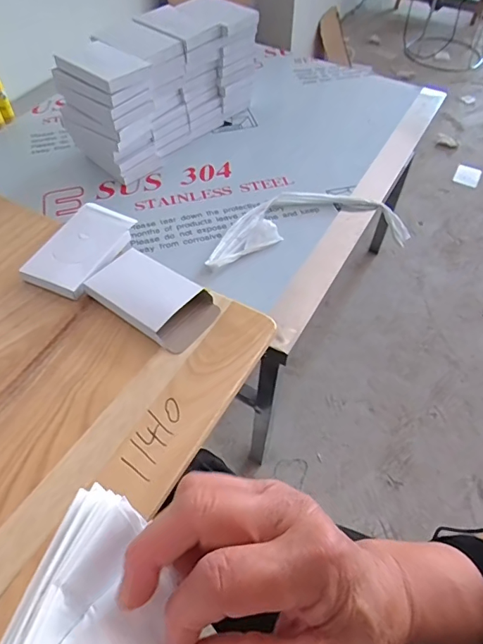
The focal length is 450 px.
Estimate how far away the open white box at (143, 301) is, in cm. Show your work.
Endpoints: (106, 265), (202, 333)
Physical size ≈ 14.4 cm
Size in pixels = √((202 − 106)² + (333 − 265)²) = 118 px
Distance = focal length × physical size ÷ size in pixels = 450 × 14.4 ÷ 118 = 54.9 cm
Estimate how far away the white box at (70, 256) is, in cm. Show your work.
Endpoints: (119, 213), (44, 289)
Physical size ≈ 14.3 cm
Size in pixels = √((119 − 44)² + (289 − 213)²) = 107 px
Distance = focal length × physical size ÷ size in pixels = 450 × 14.3 ÷ 107 = 60.1 cm
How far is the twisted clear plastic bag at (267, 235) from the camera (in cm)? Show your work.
Endpoints: (206, 259), (409, 233)
Physical size ≈ 34.9 cm
Size in pixels = √((409 − 206)² + (259 − 233)²) = 205 px
Distance = focal length × physical size ÷ size in pixels = 450 × 34.9 ÷ 205 = 76.6 cm
